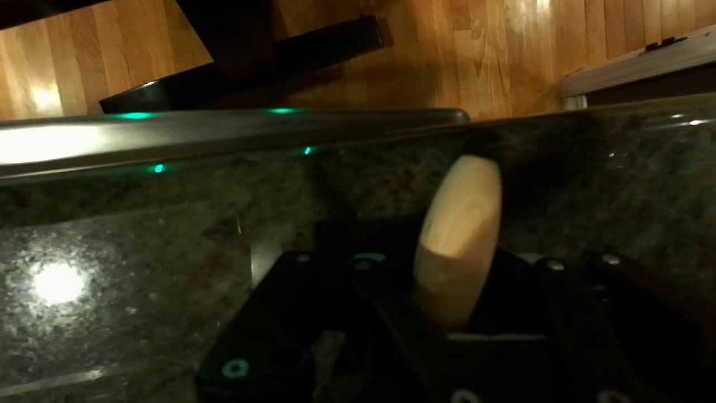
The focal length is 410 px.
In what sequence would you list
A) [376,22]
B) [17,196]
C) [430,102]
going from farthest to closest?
[430,102]
[376,22]
[17,196]

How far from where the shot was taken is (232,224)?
0.151 m

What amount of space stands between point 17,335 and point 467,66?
1.170m

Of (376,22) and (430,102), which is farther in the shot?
(430,102)

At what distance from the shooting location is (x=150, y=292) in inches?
5.79

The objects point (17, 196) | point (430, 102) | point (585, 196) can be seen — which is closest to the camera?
point (17, 196)

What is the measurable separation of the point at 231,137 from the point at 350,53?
85.9 centimetres

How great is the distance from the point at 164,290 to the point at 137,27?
105.2 centimetres

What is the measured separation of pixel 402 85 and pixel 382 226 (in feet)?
3.334

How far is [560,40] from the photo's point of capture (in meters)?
1.197

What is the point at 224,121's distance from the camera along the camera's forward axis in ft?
0.625

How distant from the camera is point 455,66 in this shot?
3.745 ft

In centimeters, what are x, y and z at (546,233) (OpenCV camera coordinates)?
(7.8, 1.3, 17.4)

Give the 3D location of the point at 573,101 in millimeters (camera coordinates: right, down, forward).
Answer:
(620, -299, 1202)

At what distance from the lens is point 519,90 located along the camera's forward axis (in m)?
1.186

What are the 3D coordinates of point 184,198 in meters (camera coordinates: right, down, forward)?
(-0.064, -0.002, 0.147)

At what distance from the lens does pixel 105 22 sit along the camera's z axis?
96.5 centimetres

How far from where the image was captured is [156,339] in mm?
149

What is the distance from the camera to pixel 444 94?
114.3cm

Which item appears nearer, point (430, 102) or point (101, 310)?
point (101, 310)

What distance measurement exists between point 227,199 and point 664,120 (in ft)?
0.625

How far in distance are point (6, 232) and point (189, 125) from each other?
7.8 centimetres

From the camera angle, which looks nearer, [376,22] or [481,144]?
[481,144]
